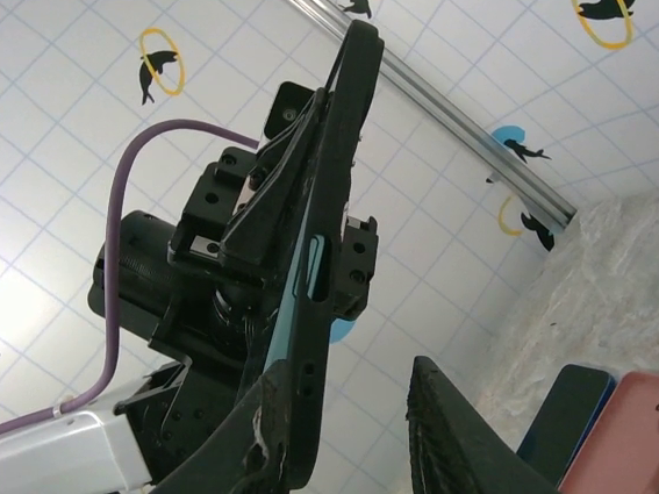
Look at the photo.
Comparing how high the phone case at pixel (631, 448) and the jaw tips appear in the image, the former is lower.
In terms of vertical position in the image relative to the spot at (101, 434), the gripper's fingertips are further up.
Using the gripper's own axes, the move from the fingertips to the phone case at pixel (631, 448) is 9 in right, 10 in down and 7 in forward.
